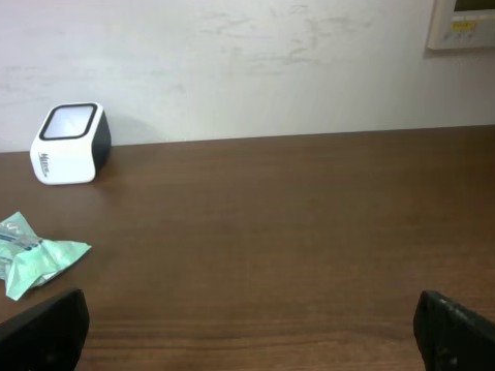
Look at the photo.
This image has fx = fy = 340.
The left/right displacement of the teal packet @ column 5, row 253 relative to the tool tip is 9 inches left.
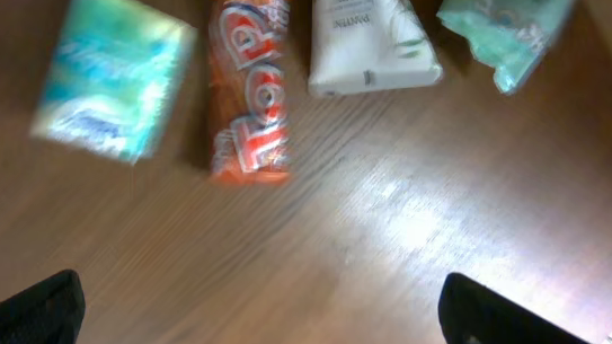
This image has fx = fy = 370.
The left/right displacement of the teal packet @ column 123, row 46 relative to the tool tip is 3 inches left.
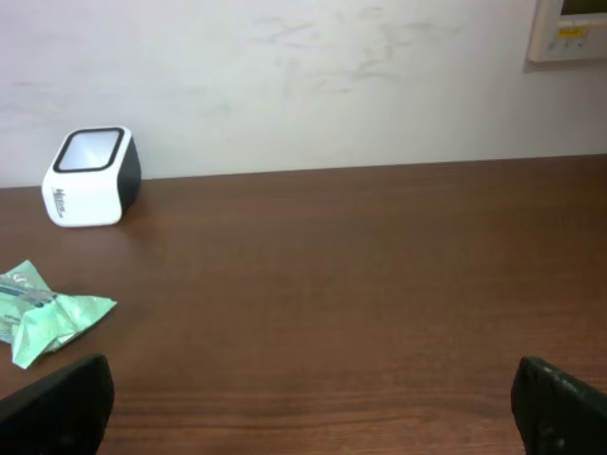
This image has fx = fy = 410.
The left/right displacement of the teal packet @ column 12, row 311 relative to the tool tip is 9 inches left.
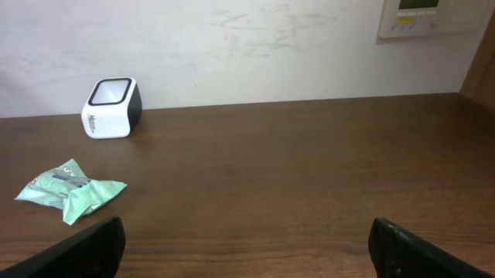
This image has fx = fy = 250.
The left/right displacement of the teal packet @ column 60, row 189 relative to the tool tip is 10 inches left.
